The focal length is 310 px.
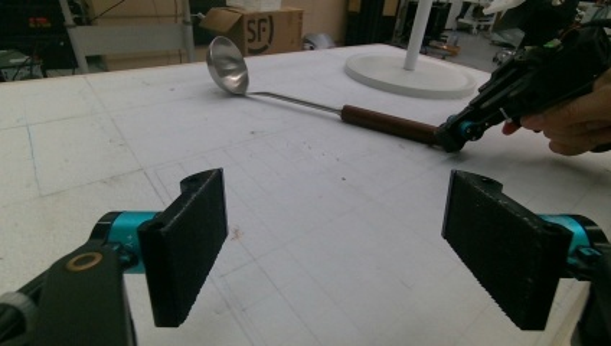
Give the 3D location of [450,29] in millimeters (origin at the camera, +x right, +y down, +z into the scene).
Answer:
(1743, -1729, 3747)

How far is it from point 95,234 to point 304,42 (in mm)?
2659

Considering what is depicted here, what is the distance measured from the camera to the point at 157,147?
272 millimetres

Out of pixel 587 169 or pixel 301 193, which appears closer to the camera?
pixel 301 193

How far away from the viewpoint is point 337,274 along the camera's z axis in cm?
17.5

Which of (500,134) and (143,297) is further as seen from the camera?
(500,134)

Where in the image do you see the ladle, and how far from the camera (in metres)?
(288, 101), 0.382 metres

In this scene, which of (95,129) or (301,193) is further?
(95,129)

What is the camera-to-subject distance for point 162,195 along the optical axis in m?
0.22

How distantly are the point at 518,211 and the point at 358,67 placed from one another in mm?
457

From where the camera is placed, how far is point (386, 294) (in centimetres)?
16.7

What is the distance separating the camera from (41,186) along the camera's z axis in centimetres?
21.6

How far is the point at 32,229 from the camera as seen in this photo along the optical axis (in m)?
0.18

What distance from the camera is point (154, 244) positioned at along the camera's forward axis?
0.220 ft

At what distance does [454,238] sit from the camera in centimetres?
10.9

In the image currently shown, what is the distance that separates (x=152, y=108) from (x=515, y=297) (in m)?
0.35

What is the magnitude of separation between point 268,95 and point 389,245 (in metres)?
0.26

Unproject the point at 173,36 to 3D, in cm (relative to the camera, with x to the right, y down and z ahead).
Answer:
(-78.4, -80.9, 184.7)
